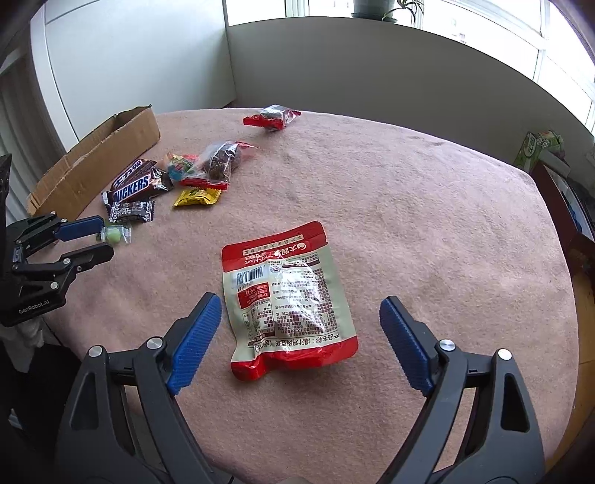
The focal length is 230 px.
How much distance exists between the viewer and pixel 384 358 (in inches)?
4.43

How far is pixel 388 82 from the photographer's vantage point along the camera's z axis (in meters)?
0.55

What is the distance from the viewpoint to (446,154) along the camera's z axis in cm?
24.4

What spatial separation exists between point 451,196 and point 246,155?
0.754 ft

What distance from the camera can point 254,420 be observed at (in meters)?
0.09

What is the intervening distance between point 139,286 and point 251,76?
2.673 feet

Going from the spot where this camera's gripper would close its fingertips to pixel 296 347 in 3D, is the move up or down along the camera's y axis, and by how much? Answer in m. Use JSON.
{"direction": "down", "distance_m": 0.024}

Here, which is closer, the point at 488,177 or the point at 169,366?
the point at 169,366

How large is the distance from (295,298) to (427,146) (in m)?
0.26

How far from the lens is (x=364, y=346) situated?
0.389 ft

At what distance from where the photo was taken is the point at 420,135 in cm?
27.3

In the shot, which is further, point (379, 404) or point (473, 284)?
point (473, 284)

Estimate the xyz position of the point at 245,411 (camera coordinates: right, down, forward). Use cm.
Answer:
(-2.9, 9.8, 9.7)

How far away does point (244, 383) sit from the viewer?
0.353ft

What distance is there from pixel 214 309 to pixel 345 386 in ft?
0.27

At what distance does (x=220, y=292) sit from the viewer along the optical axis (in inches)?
5.69

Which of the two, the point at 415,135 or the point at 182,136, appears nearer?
the point at 415,135

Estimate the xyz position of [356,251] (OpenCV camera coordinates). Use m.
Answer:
(0.041, 0.011, 0.160)

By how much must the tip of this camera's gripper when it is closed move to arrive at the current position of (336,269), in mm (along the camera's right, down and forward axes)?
(23, -15, 15)

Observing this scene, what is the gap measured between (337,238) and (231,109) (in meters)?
0.33

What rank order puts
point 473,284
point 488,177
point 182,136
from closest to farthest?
1. point 473,284
2. point 488,177
3. point 182,136

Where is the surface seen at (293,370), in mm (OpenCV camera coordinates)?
(-3, 76, 113)

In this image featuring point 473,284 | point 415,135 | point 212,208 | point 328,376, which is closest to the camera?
point 328,376

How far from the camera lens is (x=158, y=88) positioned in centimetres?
43.4

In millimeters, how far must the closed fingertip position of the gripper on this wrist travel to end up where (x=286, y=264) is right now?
30

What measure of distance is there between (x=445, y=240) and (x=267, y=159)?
7.70 inches

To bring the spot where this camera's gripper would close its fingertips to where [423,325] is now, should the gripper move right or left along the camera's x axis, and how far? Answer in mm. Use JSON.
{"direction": "right", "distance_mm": 51}
